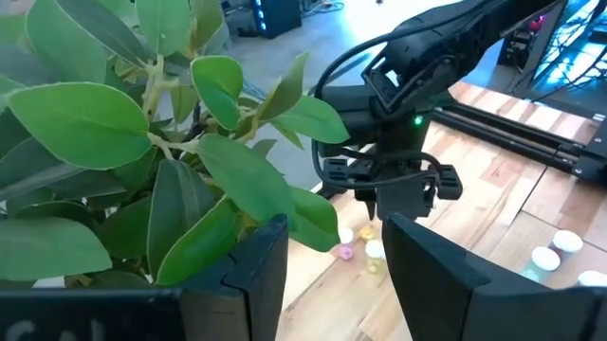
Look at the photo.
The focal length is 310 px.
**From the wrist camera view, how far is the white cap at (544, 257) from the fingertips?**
Looks like 375 mm.

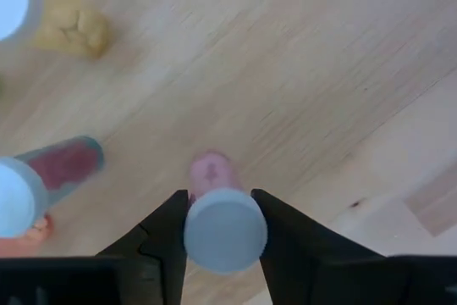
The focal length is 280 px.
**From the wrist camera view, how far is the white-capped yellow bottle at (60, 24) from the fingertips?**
Looks like 99 mm.

